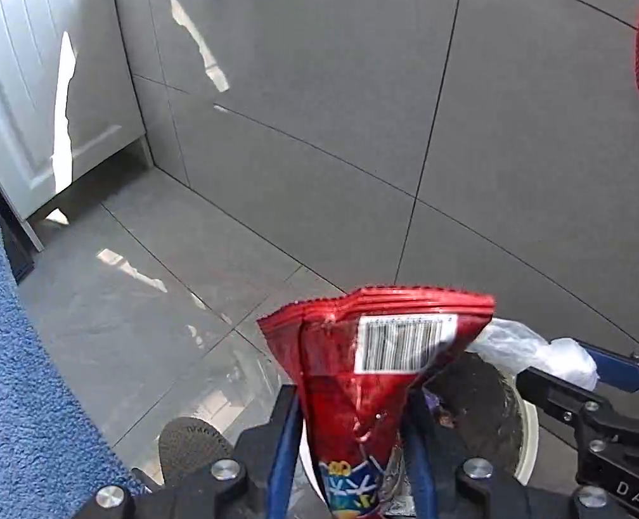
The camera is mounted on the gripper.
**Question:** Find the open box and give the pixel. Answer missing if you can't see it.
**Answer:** missing

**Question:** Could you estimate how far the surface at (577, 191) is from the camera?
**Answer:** 31.8 centimetres

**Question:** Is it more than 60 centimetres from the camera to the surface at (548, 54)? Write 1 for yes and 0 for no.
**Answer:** 0

